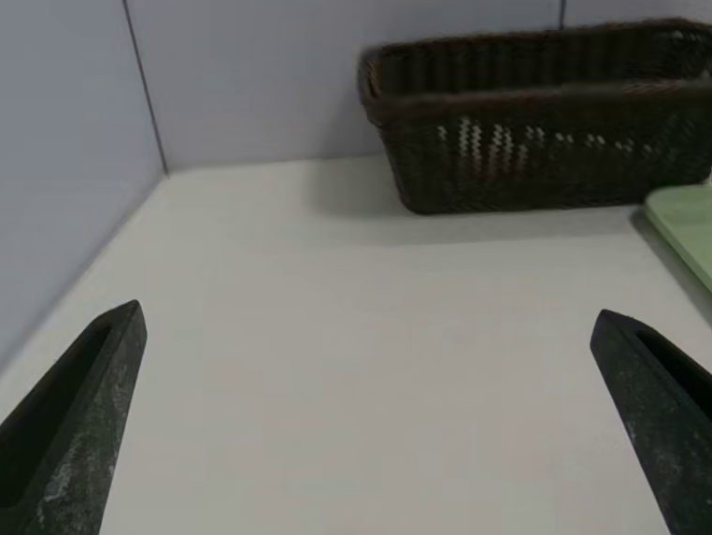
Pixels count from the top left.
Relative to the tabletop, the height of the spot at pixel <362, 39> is 4.3 inches.
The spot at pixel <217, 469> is 0.0 inches above the tabletop.
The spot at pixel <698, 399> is 5.3 inches above the tabletop.
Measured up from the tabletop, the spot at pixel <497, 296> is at 0.0 inches.
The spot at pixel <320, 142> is 0.7 inches above the tabletop.
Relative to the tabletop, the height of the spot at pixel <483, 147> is 2.4 inches.
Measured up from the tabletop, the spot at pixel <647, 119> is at 2.9 inches.
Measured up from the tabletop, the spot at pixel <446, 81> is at 2.8 inches.
